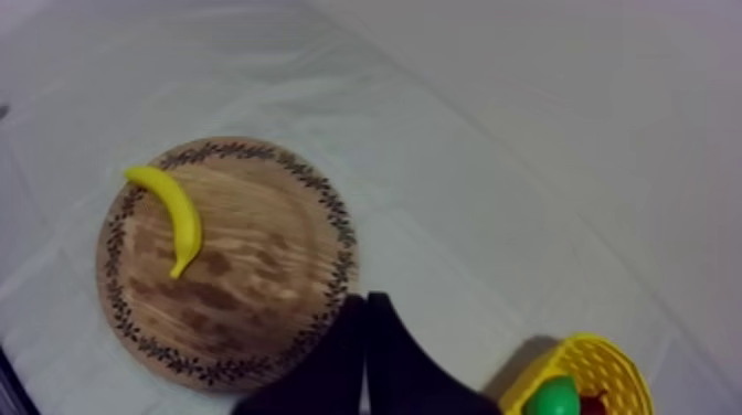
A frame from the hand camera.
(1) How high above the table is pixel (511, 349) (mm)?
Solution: about 0mm
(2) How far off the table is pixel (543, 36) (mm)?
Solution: about 168mm
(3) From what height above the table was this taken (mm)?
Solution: about 458mm
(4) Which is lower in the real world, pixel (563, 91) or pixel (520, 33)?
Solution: pixel (563, 91)
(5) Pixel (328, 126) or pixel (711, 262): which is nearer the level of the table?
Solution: pixel (328, 126)
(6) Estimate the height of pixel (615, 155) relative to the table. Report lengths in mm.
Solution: about 111mm
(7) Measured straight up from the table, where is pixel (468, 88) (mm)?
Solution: about 35mm
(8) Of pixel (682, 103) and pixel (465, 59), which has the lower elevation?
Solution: pixel (465, 59)
